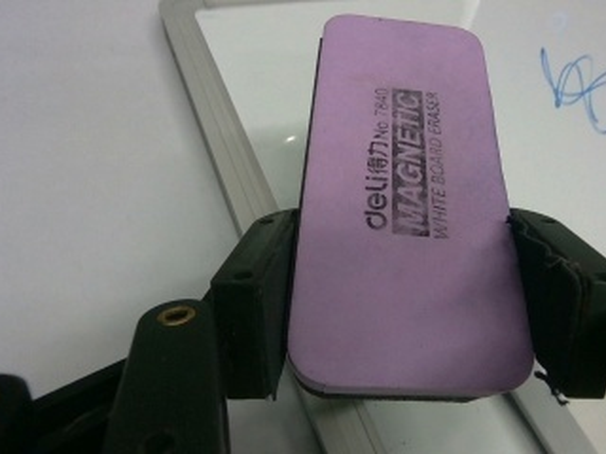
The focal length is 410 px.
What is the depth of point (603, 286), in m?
0.07
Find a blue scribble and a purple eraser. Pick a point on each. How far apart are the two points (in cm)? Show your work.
Blue scribble: pixel (574, 87), depth ≈ 25.9 cm
Purple eraser: pixel (409, 326), depth ≈ 8.2 cm
Gap across the image ≈ 16.5 cm
Depth gap = 25.9 - 8.2 = 17.7 cm
Straight-line distance = sqrt(gap across the image^2 + depth gap^2) = sqrt(16.5^2 + 17.7^2) = 24.2 cm
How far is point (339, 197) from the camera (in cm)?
8.8
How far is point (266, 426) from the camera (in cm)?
12.9
